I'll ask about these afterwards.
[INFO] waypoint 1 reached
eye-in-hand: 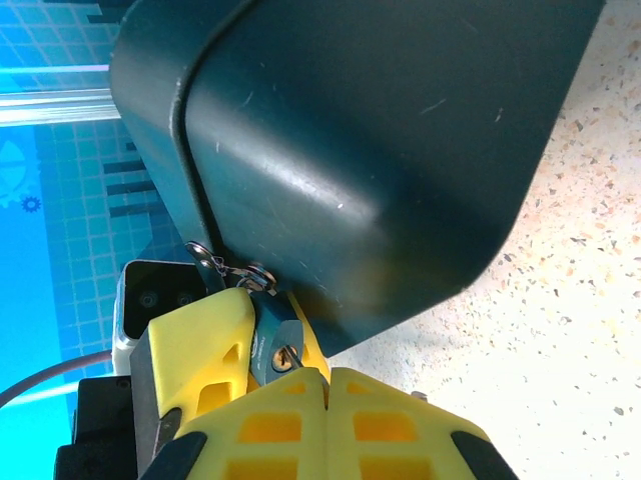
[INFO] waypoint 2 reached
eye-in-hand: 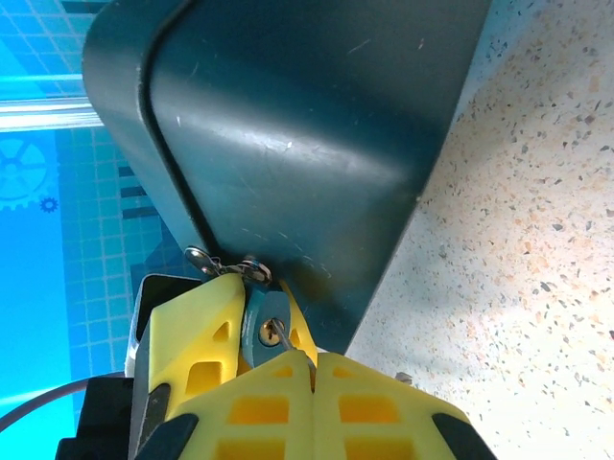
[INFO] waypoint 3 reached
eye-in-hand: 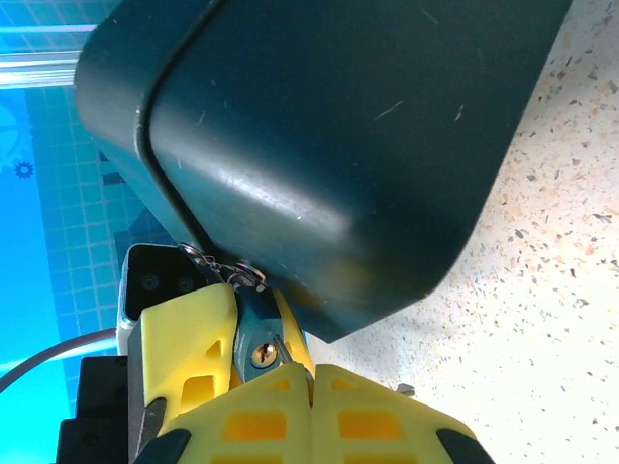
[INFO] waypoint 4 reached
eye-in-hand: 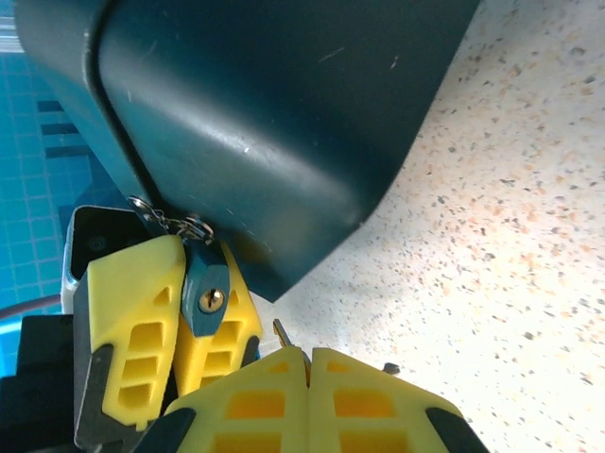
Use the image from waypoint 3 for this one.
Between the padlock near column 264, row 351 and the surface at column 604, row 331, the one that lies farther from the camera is the surface at column 604, row 331.
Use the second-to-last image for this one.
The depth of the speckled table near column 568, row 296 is 15.9 centimeters.
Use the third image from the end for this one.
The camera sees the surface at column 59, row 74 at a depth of 63.2 centimeters.
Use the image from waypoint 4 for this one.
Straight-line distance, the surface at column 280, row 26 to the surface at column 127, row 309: 9.1 centimeters.
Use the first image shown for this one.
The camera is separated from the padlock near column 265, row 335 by 11.2 centimeters.
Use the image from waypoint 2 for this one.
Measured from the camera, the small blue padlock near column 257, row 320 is 11.0 centimeters away.
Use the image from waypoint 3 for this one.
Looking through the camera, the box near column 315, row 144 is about 6.7 centimeters away.
